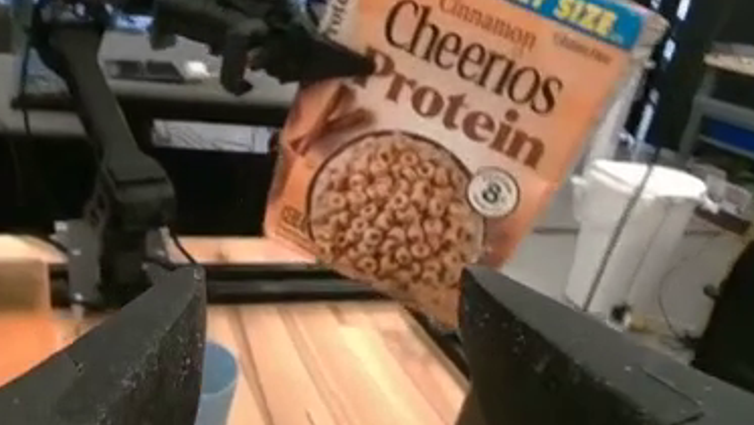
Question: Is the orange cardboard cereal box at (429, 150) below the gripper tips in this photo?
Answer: No.

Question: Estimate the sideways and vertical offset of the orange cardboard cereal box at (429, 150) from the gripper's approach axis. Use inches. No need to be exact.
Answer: To center the orange cardboard cereal box at (429, 150) on the tool axis, the gripper moves 4 inches to the right and 4 inches down.

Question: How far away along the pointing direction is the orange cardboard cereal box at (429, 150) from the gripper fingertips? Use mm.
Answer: Estimated 420 millimeters.

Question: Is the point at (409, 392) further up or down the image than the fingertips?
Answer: In the image, the point at (409, 392) appears further down.

